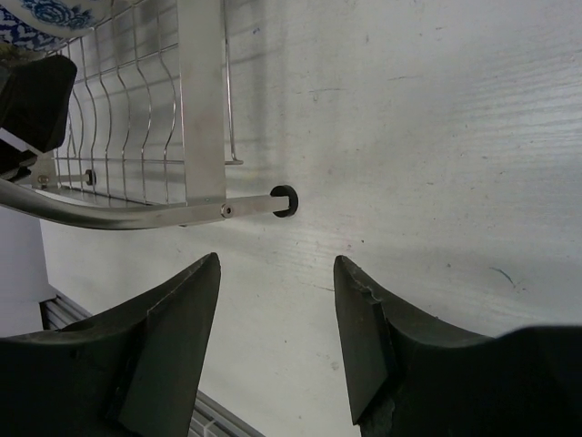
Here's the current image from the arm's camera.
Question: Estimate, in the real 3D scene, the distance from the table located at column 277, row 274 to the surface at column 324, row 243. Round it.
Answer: around 6 cm

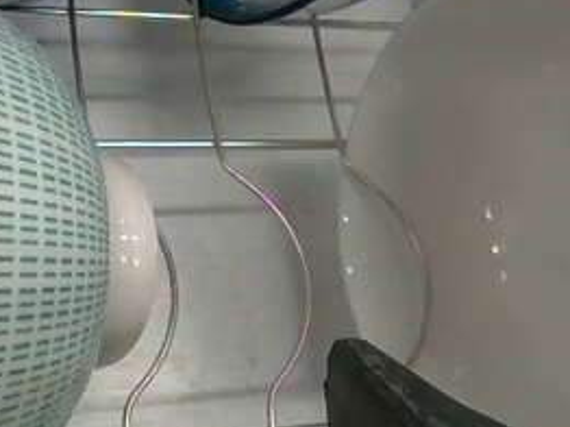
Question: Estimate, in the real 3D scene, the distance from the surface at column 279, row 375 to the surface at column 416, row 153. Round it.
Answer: around 8 cm

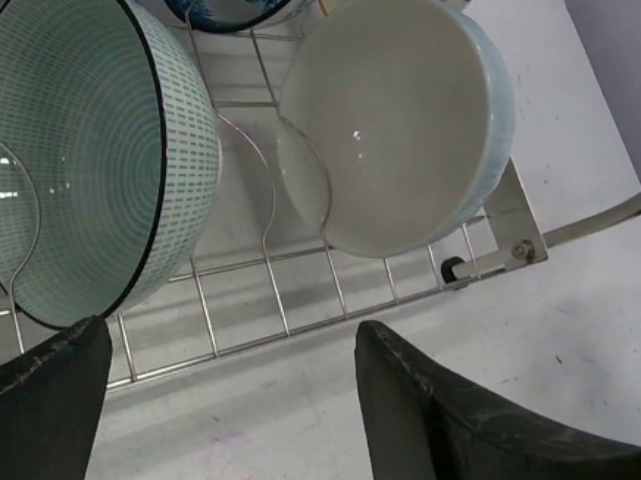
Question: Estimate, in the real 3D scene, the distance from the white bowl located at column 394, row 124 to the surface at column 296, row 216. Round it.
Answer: around 9 cm

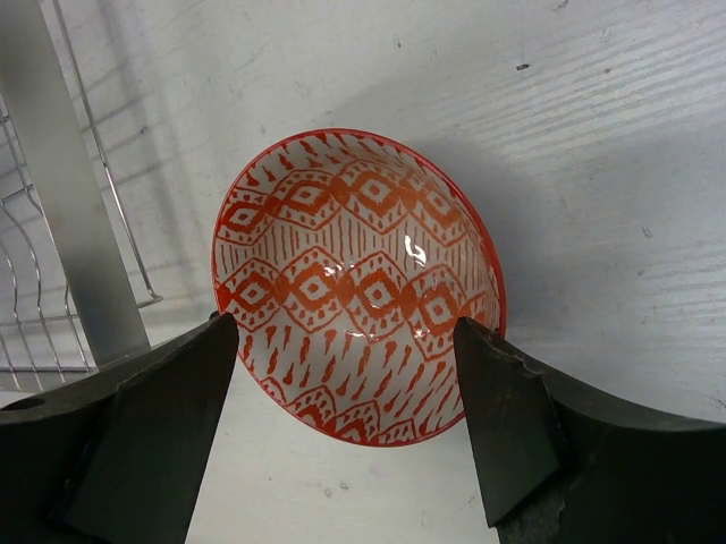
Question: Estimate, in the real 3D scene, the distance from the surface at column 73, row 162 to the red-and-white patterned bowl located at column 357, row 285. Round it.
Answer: around 16 cm

